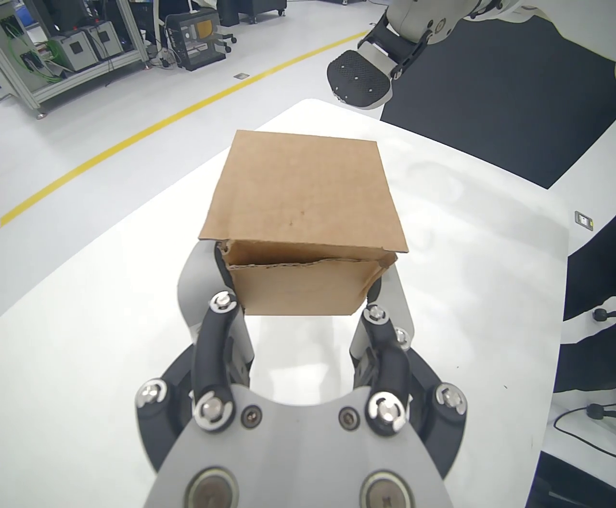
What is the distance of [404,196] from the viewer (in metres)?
0.384

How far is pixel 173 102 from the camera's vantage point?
6.150 feet

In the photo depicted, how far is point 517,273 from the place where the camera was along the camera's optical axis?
30.7 centimetres

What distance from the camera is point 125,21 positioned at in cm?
190.2

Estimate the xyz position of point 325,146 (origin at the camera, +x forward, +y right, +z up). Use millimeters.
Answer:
(128, 14, 62)

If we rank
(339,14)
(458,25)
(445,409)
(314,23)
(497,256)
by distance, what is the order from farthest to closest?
1. (339,14)
2. (314,23)
3. (458,25)
4. (497,256)
5. (445,409)

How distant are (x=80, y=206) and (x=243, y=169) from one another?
169.6 cm

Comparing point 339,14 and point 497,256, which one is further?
point 339,14

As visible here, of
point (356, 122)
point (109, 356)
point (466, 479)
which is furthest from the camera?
point (356, 122)

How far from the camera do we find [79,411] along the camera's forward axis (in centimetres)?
21.7

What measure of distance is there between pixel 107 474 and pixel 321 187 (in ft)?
1.027

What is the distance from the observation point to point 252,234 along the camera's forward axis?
92 mm

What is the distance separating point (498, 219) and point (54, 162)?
2365mm

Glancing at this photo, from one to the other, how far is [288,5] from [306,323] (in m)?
6.018

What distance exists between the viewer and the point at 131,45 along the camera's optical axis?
2.119m

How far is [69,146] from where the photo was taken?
60.95 inches

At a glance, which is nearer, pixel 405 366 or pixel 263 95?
pixel 405 366

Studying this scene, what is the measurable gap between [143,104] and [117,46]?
860mm

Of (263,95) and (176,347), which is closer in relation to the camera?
(176,347)

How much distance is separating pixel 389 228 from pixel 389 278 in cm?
2.4

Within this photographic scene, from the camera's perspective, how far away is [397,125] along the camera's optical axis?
1.020m

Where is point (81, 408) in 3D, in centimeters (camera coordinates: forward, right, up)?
(21.9, -22.9, -15.8)

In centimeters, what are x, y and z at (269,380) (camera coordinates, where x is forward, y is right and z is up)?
(23.9, -3.2, -13.0)
